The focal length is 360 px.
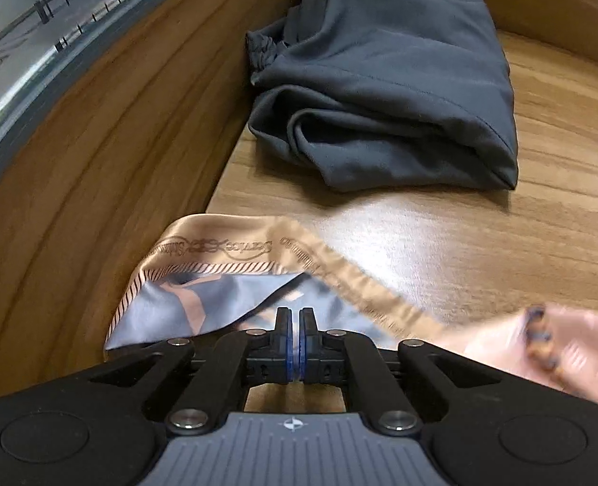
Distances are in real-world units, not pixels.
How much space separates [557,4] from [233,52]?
391 mm

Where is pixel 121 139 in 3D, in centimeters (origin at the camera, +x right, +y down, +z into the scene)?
(-7.6, -4.4, 13.6)

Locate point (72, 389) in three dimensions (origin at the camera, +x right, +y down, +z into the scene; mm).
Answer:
(-50, 33, 63)

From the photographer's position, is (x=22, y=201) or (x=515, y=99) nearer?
(x=22, y=201)

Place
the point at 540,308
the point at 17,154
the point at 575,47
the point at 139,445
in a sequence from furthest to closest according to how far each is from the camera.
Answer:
the point at 575,47 → the point at 540,308 → the point at 17,154 → the point at 139,445

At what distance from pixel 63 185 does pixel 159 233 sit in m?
0.072

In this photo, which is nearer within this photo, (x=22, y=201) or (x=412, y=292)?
(x=22, y=201)

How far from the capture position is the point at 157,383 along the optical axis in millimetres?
72

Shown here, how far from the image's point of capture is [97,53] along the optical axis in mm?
108

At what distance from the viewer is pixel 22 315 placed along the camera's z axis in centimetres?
9.5

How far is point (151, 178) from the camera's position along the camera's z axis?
0.163m

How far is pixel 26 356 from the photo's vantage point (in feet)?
0.316

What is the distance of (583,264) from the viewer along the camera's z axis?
18.2 cm

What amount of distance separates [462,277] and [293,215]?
107 millimetres

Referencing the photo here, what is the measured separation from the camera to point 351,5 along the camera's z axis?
0.803 feet

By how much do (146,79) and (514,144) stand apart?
220 mm

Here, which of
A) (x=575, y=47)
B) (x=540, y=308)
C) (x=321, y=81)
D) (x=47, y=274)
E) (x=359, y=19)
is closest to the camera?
(x=47, y=274)

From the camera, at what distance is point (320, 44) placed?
223mm

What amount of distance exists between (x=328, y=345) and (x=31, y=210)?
0.356ft

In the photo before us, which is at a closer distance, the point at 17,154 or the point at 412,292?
the point at 17,154

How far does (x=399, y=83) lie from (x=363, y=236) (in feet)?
0.311

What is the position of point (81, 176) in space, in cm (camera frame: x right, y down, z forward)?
(-8.3, -2.5, 11.8)

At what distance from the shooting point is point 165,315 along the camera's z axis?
149 mm
